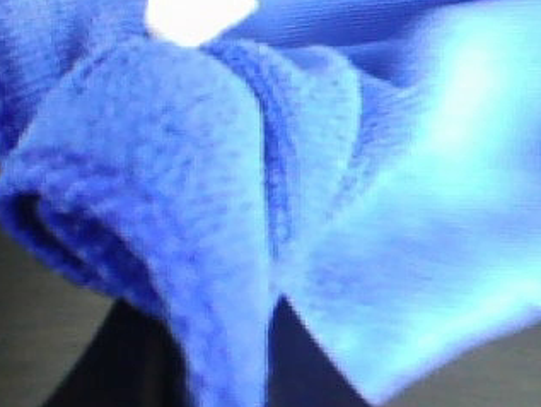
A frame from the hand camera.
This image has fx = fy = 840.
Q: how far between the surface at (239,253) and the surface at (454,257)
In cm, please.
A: 18.8 cm
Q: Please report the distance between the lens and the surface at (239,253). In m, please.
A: 0.101 m
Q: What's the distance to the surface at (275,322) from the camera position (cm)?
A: 10.1 cm
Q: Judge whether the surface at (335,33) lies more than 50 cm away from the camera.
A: No
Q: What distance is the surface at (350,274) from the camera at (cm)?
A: 26.3 cm
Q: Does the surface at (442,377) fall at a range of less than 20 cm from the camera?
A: No
